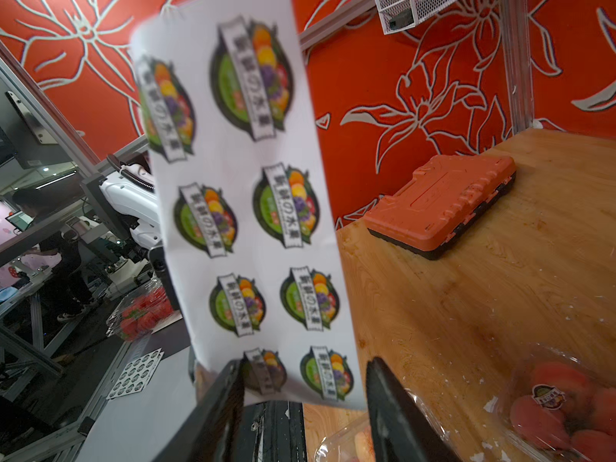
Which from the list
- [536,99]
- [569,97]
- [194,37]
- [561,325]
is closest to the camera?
[194,37]

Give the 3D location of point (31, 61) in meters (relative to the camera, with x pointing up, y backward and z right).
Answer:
(0.334, -0.531, -0.584)

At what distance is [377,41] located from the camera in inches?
23.62

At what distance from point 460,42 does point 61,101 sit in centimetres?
94.0

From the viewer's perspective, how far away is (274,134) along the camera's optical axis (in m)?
0.080

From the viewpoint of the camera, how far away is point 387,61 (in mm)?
620

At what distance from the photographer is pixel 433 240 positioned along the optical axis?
1.519 feet

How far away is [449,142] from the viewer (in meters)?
0.723

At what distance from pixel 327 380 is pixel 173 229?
76mm

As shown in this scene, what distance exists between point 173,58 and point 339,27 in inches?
24.62

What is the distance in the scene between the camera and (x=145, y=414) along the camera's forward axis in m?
0.531

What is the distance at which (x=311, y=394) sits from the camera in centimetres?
10.0

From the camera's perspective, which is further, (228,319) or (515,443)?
(515,443)

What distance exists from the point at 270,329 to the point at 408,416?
50mm

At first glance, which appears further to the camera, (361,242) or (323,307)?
(361,242)

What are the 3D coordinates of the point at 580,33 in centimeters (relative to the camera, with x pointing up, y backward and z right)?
(36.4, -50.7, 53.7)

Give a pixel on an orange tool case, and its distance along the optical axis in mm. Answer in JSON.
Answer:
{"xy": [444, 203], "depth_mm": 507}

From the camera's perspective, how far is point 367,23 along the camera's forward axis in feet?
1.910
